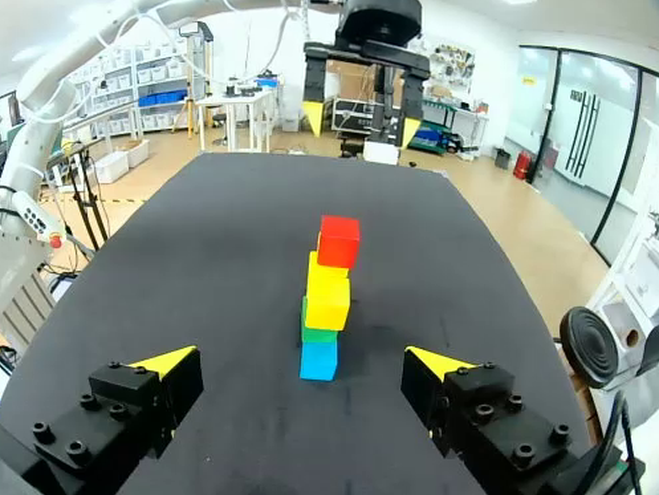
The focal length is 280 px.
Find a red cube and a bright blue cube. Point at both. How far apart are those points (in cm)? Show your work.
Red cube: pixel (340, 232), depth: about 21.6 cm
Bright blue cube: pixel (320, 358), depth: about 22.5 cm
Offset across the image: about 10.6 cm
Depth offset = 22.5 - 21.6 = 0.9 cm
Distance = sqrt(offset across the image^2 + depth offset^2) = sqrt(10.6^2 + 0.9^2) = 10.6 cm
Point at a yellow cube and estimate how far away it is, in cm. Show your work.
Pixel: (328, 292)
Edges: (325, 330), (330, 275)
Apparent size = sqrt((330 - 325)^2 + (330 - 275)^2) = 55 px
Actual size: about 4.2 cm
Distance from the camera = focal length * actual size / apparent size = 280 * 4.2 / 55 = 21.4 cm
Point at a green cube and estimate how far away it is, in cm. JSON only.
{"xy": [308, 335], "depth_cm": 22.9}
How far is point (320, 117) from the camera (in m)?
0.261
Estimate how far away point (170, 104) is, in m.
3.543
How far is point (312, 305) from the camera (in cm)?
20.0
